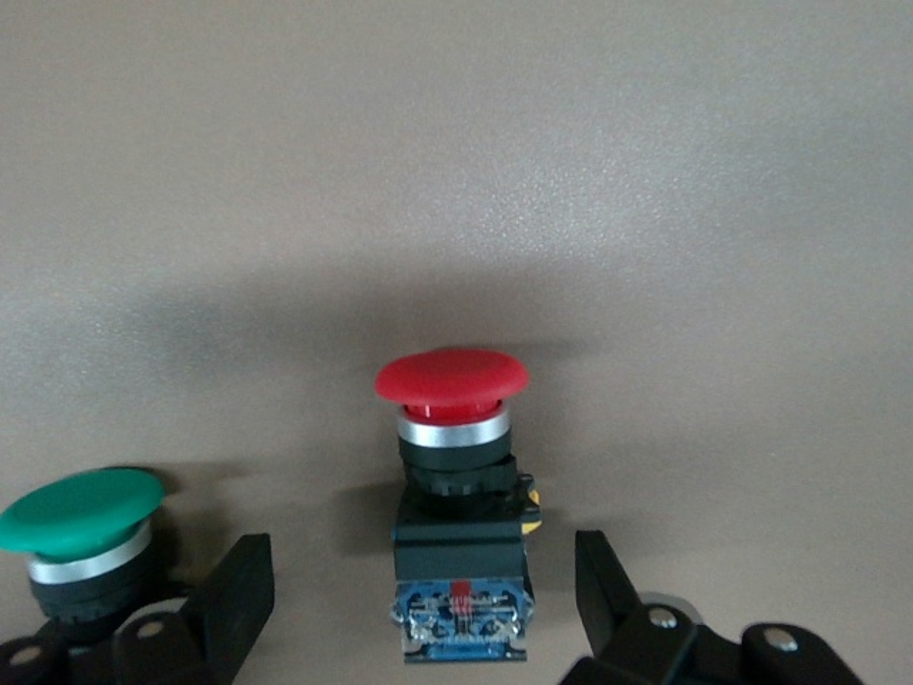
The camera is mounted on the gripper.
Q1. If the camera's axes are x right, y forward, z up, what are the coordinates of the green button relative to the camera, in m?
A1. (-0.103, 0.147, -0.047)

